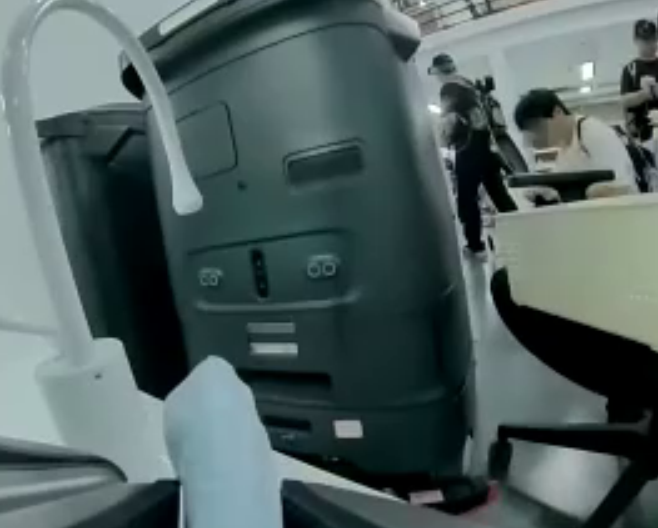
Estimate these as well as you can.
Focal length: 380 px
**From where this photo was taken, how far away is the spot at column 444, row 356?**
The z-distance from the camera to the spot at column 444, row 356 is 61.8 cm.

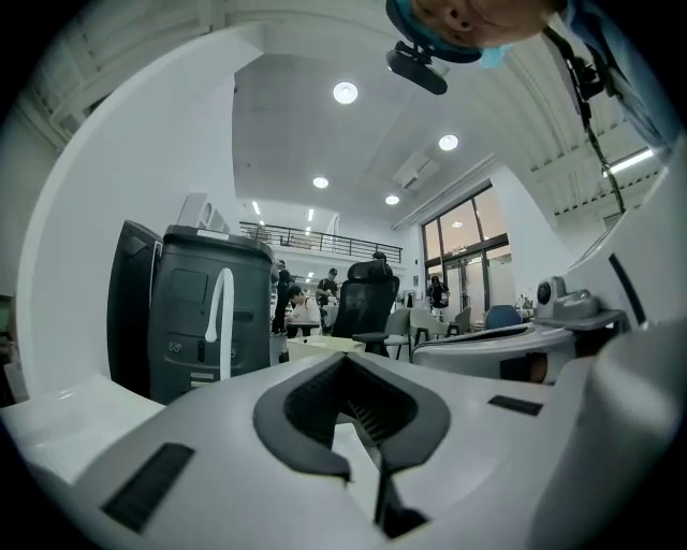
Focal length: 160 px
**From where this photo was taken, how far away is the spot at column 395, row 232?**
The z-distance from the camera to the spot at column 395, row 232 is 716.5 cm.

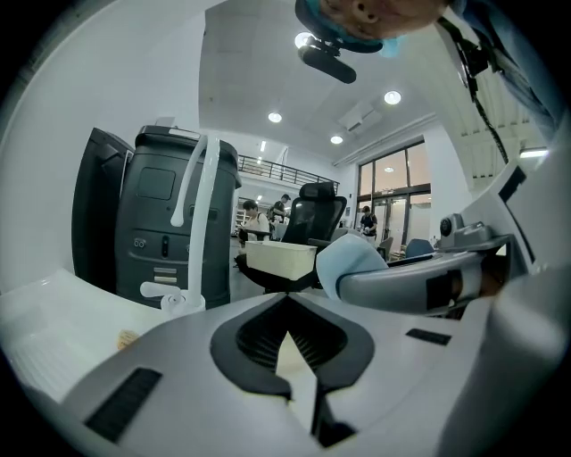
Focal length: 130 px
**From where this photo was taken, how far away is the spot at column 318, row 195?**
The z-distance from the camera to the spot at column 318, row 195 is 108.6 cm.

